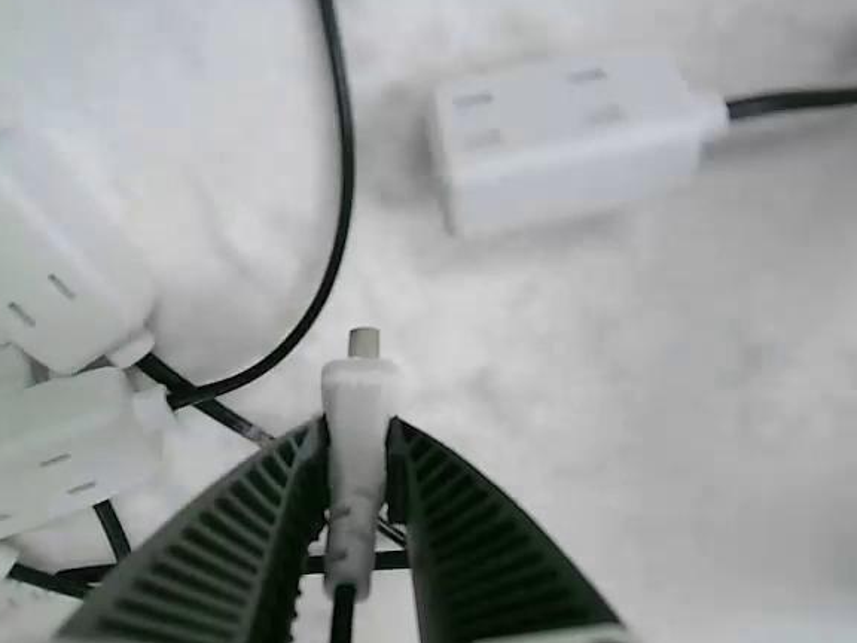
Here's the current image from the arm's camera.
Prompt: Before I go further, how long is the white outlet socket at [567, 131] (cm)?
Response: 5.6

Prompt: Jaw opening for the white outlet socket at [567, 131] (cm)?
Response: 3.1

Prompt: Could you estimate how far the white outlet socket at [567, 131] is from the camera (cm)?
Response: 12.6

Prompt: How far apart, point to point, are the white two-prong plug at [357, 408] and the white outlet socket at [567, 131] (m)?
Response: 0.064

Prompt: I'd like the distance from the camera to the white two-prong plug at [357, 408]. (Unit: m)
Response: 0.121

